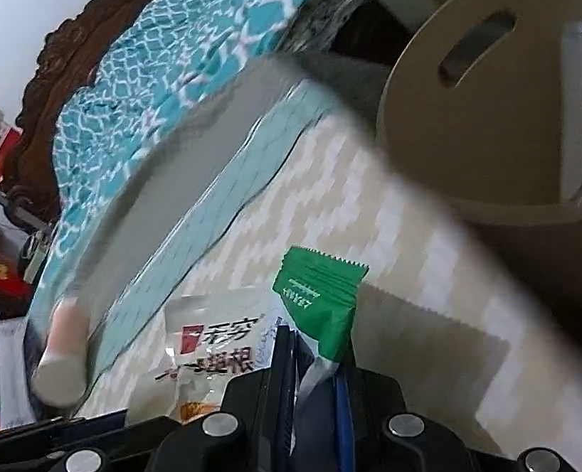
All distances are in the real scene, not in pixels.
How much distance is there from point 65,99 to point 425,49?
2323 millimetres

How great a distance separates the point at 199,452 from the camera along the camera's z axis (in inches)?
2.86

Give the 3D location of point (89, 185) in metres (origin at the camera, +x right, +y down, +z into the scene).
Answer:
(-0.663, -0.165, 1.329)

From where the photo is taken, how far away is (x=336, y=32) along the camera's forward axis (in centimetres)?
52.9

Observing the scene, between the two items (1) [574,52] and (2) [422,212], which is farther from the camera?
(1) [574,52]

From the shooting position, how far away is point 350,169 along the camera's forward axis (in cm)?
20.7

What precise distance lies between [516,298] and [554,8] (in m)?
0.238

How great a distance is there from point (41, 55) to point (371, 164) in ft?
8.094

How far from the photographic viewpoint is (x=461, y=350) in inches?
4.49

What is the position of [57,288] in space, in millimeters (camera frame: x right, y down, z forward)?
(-390, 86, 656)

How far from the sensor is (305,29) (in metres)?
0.519

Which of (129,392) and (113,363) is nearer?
(129,392)

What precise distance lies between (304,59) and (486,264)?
43.7 cm

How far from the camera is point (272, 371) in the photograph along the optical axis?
4.02 inches

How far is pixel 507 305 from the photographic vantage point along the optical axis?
112 millimetres

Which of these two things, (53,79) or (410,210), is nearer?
(410,210)

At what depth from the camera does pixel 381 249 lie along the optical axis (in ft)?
0.531

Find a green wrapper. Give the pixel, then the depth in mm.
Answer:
[319, 308], 113 mm
